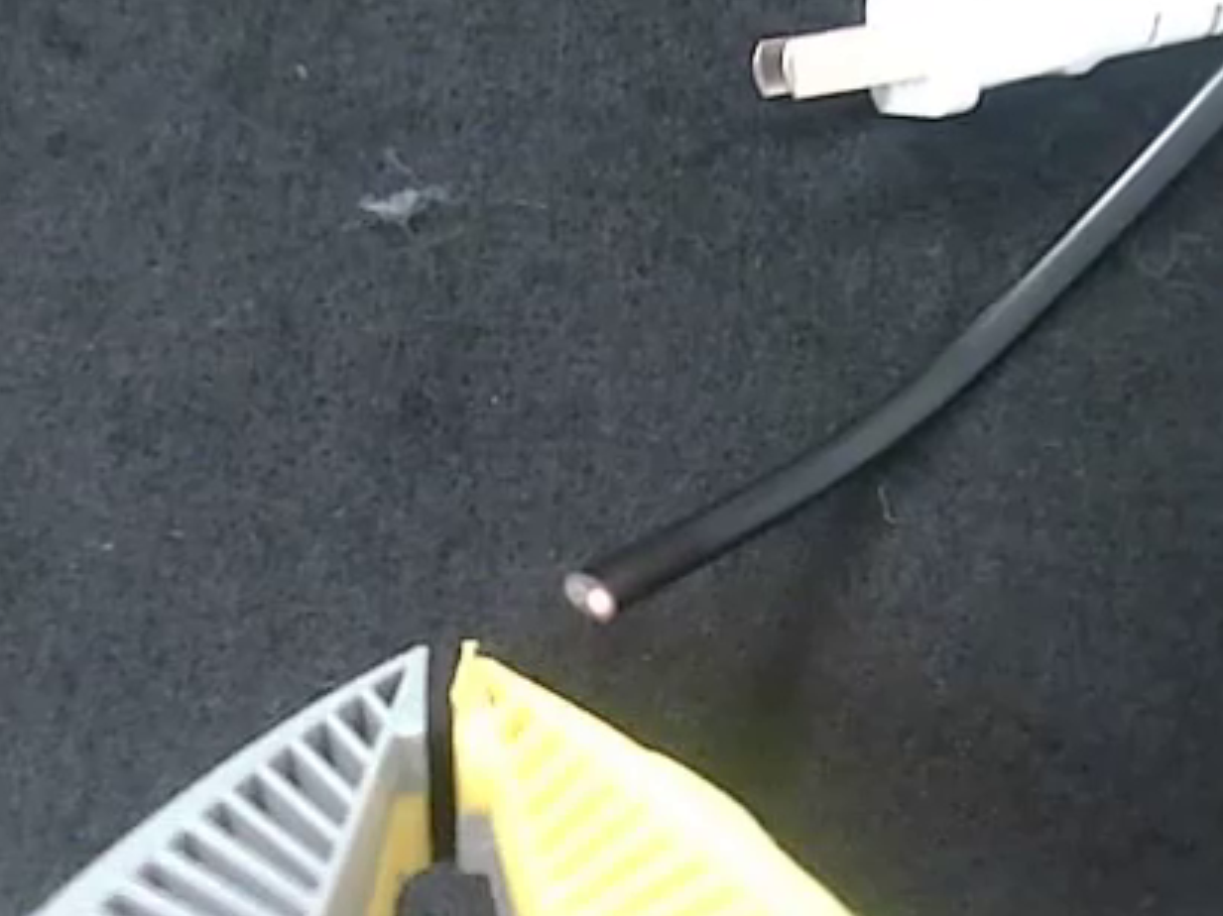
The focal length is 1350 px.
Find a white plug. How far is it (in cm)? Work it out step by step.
Location: (941, 40)
Edges: (759, 46), (1185, 41)
Size in pixels = √((1185 − 759)² + (46 − 41)²) = 426 px
True size ≈ 4.8 cm
Distance = focal length × true size / size in pixels = 1350 × 4.8 / 426 = 15.2 cm
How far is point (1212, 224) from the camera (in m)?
0.155
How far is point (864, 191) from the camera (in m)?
0.159
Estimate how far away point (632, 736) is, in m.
0.146
